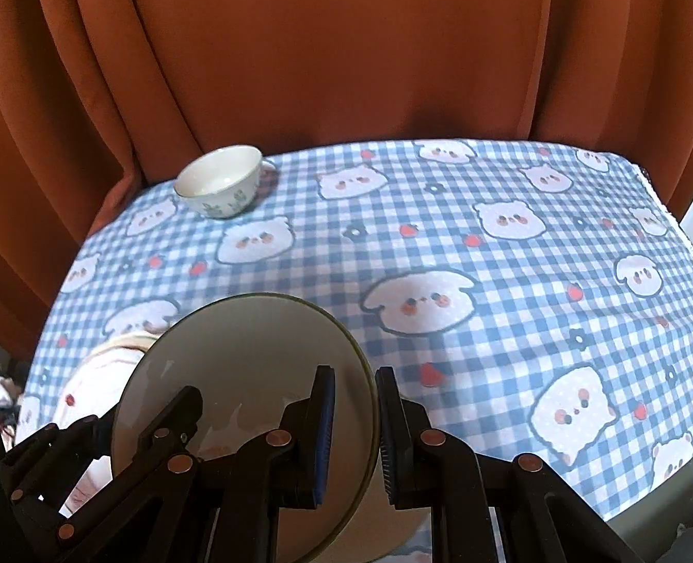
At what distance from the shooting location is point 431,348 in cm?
28.0

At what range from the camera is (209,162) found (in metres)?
0.414

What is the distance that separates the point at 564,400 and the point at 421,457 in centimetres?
25.5

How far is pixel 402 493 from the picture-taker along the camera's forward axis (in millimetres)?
57

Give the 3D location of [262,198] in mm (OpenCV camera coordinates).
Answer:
(-123, -123, 446)

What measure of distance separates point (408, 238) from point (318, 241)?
107 mm

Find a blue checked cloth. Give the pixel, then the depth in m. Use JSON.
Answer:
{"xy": [510, 273], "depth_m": 0.327}

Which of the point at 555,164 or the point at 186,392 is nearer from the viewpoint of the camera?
the point at 186,392

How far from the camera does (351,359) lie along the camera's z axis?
4.15 inches

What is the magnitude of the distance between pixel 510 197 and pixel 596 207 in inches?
6.83

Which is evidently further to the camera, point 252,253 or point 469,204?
point 469,204

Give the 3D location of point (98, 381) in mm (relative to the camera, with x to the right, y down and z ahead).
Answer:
(-247, 95, 232)

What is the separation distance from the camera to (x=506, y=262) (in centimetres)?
33.7

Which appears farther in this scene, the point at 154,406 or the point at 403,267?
the point at 403,267

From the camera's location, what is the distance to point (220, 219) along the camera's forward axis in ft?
1.398

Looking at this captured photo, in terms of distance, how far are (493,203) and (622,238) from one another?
0.758ft

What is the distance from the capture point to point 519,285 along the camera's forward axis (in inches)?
12.37

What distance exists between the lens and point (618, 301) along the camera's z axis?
0.288 meters
